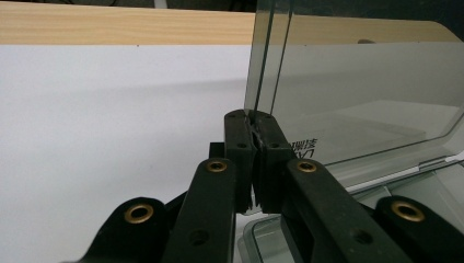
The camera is 16.6 cm above the work surface.
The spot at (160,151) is 0.0 cm above the work surface.
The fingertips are 8.2 cm off the work surface.
